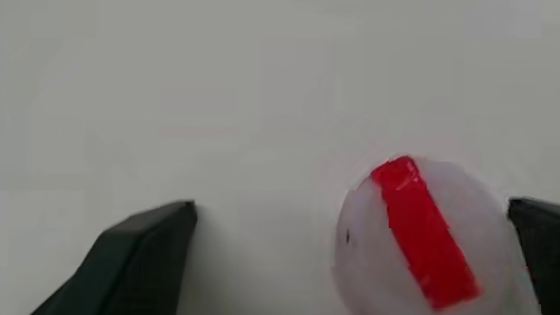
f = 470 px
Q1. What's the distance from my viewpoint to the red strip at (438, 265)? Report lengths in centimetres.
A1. Its depth is about 8.5 centimetres.

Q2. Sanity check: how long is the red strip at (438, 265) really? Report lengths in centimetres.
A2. Estimated 3.1 centimetres.

